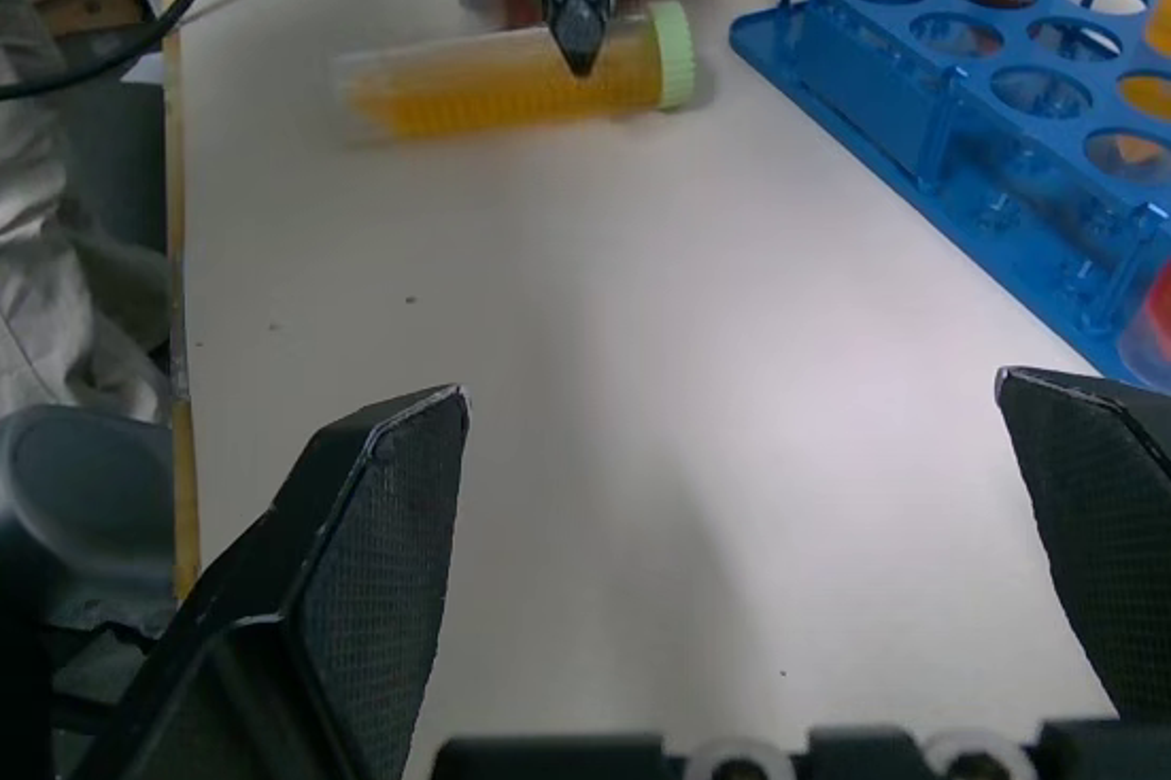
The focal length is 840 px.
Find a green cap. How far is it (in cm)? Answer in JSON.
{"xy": [666, 13], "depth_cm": 27.7}
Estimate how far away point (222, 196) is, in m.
0.252
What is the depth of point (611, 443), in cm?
19.8
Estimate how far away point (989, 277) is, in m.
0.244
